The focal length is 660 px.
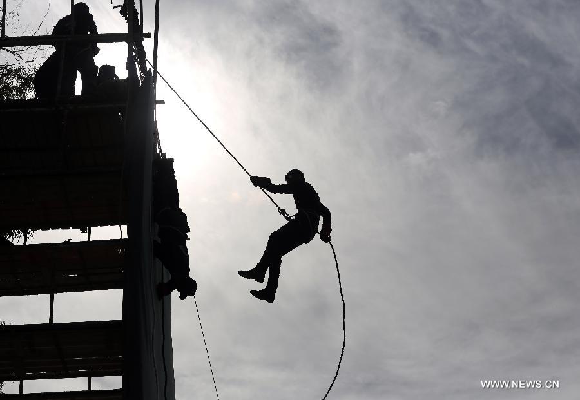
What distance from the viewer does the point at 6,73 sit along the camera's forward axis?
1681cm

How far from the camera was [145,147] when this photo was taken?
8.25 meters

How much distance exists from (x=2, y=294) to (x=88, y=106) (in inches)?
137

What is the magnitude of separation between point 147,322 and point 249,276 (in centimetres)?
226

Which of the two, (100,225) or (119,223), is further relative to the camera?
(100,225)

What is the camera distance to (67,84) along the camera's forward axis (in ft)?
32.4

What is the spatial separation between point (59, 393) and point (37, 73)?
190 inches

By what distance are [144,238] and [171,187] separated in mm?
1811

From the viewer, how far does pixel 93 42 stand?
984cm

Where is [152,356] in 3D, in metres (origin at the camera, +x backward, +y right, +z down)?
(-7.89, -1.63, 1.86)

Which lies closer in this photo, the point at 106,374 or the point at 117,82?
the point at 117,82

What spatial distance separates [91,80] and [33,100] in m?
1.17

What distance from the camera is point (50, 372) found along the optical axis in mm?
10031

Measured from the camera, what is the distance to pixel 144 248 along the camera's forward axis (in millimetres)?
7676

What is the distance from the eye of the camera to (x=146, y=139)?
27.3ft

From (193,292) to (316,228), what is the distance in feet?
6.93

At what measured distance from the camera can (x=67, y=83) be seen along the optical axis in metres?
9.85

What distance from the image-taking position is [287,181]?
32.8 feet

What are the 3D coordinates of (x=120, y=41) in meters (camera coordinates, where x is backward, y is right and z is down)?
(-9.48, -2.42, -2.26)

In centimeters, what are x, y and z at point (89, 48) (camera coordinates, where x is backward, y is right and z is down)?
(-1011, -305, -231)
